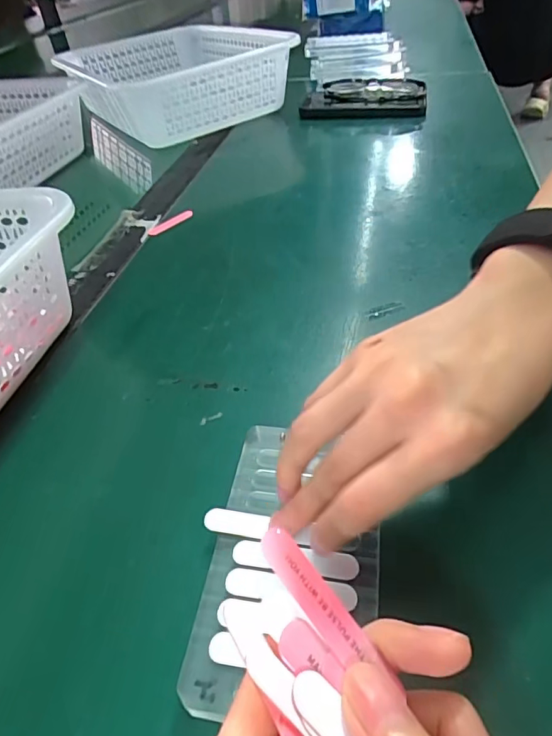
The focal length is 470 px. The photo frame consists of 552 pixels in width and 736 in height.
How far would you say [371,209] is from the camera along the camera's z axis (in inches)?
17.51

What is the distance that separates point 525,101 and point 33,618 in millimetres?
2567

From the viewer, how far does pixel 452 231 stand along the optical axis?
1.306 ft

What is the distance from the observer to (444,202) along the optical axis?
1.443 ft

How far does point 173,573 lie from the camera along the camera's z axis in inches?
8.23

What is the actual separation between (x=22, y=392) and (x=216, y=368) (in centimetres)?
12.1

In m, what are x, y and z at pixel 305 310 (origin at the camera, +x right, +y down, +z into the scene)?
(0.021, -0.041, 0.337)

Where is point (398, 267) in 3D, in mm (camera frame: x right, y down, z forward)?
(96, -78, 368)

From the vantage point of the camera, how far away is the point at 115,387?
0.956ft

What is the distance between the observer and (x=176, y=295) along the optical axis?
0.365 m

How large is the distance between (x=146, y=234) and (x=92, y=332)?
141 millimetres

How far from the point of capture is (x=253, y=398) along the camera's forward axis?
278mm

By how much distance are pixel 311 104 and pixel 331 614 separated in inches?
28.65

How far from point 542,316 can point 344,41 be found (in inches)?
26.96

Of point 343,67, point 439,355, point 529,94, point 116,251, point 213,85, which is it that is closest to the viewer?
point 439,355

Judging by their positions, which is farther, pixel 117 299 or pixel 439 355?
pixel 117 299

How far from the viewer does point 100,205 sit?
2.168 ft

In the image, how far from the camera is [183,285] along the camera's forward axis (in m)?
0.371

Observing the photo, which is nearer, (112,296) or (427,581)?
(427,581)

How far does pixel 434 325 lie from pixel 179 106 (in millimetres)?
542

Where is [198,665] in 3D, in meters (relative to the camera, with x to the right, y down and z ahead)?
(-0.028, 0.106, 0.168)

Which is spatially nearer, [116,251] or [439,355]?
[439,355]

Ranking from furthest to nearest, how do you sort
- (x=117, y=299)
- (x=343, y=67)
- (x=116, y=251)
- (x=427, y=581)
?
1. (x=343, y=67)
2. (x=116, y=251)
3. (x=117, y=299)
4. (x=427, y=581)
